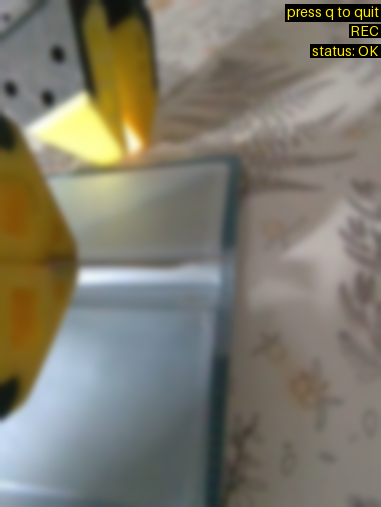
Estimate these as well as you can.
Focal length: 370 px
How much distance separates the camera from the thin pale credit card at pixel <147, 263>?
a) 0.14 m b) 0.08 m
a
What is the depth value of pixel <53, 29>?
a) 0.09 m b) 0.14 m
b
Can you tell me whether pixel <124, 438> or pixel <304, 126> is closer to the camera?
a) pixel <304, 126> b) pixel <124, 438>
b
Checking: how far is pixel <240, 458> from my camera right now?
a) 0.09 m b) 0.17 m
a
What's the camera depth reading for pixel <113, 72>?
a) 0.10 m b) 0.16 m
b
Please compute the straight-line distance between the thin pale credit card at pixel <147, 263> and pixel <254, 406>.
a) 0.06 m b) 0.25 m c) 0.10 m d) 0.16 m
a
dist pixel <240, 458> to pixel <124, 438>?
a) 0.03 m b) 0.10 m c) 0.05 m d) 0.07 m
a
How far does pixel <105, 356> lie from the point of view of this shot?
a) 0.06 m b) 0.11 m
b
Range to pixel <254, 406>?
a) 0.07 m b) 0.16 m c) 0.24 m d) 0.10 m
d
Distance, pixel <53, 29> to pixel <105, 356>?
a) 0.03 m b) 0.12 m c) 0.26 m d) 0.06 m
b
